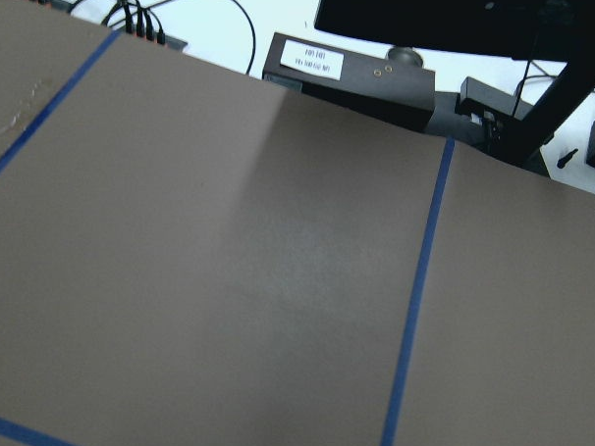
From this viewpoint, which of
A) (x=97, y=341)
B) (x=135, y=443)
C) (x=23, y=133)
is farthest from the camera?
(x=23, y=133)

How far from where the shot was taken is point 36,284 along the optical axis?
36.9 cm

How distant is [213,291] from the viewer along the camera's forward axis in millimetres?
387

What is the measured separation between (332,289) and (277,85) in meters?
0.246

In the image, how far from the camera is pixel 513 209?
47.5cm

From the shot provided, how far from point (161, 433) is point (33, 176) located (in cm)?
25.4

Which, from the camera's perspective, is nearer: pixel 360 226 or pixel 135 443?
pixel 135 443

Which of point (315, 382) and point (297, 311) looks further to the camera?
point (297, 311)

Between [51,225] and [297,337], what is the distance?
23.2cm

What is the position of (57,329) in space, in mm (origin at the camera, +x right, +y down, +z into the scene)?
(-186, 83, 355)

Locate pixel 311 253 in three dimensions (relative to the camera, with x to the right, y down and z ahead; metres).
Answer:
(0.013, 0.028, 0.417)

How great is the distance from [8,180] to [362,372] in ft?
1.159

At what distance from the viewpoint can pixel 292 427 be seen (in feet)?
1.132

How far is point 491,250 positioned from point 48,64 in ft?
1.620

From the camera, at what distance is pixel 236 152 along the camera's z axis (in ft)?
1.507

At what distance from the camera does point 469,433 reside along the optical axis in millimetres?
361

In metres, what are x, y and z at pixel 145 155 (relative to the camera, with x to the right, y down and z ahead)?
(-0.147, -0.066, 0.443)

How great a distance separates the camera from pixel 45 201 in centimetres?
40.5

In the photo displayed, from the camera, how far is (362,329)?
0.390 m

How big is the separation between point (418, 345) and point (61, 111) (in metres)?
0.407

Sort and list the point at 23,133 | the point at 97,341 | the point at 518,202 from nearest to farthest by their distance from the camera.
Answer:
the point at 97,341 → the point at 23,133 → the point at 518,202

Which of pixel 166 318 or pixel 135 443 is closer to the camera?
pixel 135 443

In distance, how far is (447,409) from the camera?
1.206 feet
